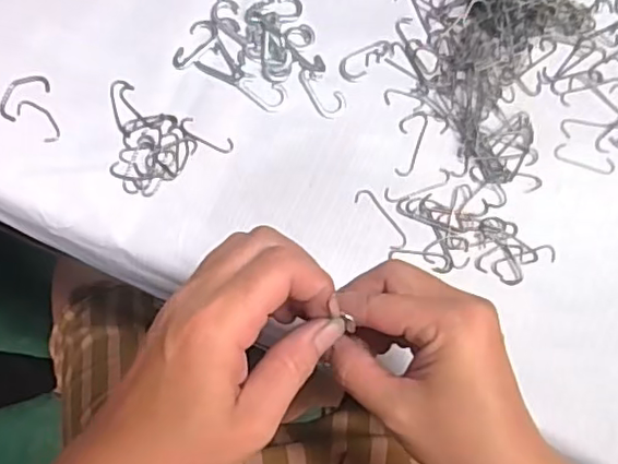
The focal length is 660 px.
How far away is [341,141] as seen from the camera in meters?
0.420

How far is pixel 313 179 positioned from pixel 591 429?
230mm

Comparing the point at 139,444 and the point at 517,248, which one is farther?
the point at 517,248

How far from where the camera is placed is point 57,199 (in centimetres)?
39.7

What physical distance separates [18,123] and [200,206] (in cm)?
12.3

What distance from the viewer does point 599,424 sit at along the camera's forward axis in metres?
0.401

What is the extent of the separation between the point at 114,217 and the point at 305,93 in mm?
143

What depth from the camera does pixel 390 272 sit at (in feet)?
1.022

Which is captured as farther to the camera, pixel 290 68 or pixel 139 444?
pixel 290 68

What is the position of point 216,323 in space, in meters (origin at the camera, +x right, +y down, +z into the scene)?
(-0.036, 0.036, 0.247)

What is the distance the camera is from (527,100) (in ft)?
1.428

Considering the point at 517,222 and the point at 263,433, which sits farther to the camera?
the point at 517,222

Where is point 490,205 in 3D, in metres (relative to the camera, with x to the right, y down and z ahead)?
(0.113, -0.015, 0.419)

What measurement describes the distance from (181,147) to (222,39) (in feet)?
0.246

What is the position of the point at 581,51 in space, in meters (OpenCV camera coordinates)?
(0.178, -0.116, 0.448)

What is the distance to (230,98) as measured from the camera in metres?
0.418

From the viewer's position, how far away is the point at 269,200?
1.342ft

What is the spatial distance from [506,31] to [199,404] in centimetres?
31.0

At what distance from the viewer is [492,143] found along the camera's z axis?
0.426m

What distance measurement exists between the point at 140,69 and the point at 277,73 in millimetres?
86

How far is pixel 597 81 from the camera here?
1.454 ft
